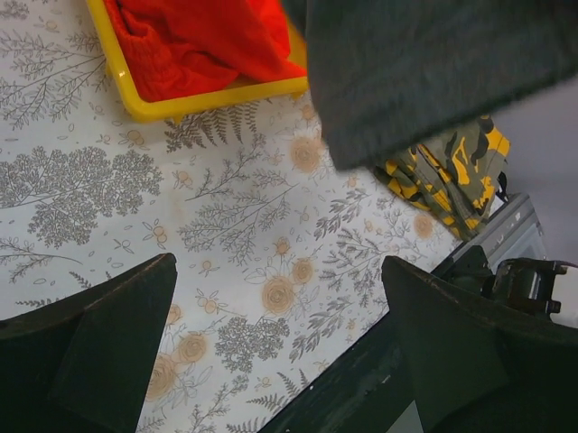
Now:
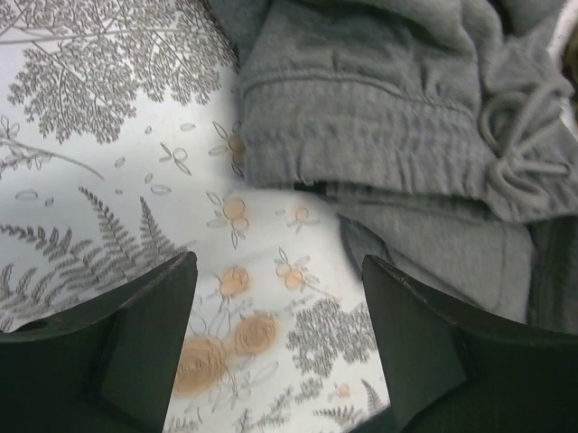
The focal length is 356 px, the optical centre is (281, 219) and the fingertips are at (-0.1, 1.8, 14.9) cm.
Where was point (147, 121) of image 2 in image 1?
[104, 228]
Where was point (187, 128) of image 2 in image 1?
[127, 228]
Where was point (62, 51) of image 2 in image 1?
[55, 202]
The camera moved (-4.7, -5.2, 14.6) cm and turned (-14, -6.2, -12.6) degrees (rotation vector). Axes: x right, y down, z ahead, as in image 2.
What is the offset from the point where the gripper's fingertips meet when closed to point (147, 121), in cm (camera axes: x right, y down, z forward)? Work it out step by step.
Same point in image 1: (104, 228)
Lens distortion: small, but the parallax is too slight for a reliable depth
Depth ≈ 17.7 cm
Right of the camera = (x − centre x) × depth / focal length = (147 − 281) × 17.7 / 356 = -6.7 cm
Down from the camera = (y − centre y) × depth / focal length = (121 − 219) × 17.7 / 356 = -4.9 cm
Offset = (right, down, depth) − fingertips = (-6.7, -4.9, 17.7) − (-0.1, 1.8, 14.9) = (-6.6, -6.7, 2.8) cm
Between the fingers? no
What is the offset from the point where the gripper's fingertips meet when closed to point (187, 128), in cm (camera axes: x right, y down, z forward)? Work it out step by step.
Same point in image 1: (127, 228)
Lens distortion: small
Without the rotation = (127, 228) rotated by (14, 6.2, 12.6) degrees = (178, 112)
Shift in y = 112 − 128 = -16 px
Pixels from centre = 112 − 219 = -107 px
Depth = (focal length × move down − pixels from centre × move ahead) / shift = (356 × (-5.2) − (-107) × 14.6) / (-16) = (-1851.2 − (-1562.2)) / (-16) = -289 / (-16) = 18.1 cm
Right of the camera = (x − centre x) × depth / focal length = (187 − 281) × 18.1 / 356 = -4.8 cm
Down from the camera = (y − centre y) × depth / focal length = (128 − 219) × 18.1 / 356 = -4.6 cm
Offset = (right, down, depth) − fingertips = (-4.8, -4.6, 18.1) − (-0.1, 1.8, 14.9) = (-4.7, -6.4, 3.2) cm
Between the fingers? no
